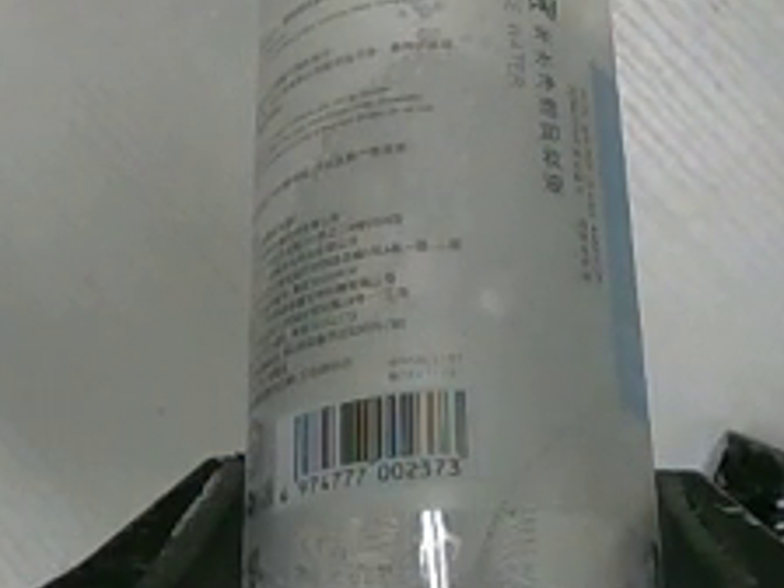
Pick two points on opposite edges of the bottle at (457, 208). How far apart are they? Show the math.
Physical size ≈ 3.8 cm
Edge pixels: (257, 208), (624, 208)
Apparent size = 624 - 257 = 367 px
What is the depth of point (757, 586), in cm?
10.5
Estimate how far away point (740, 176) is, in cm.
35.0
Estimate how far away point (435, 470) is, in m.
0.121
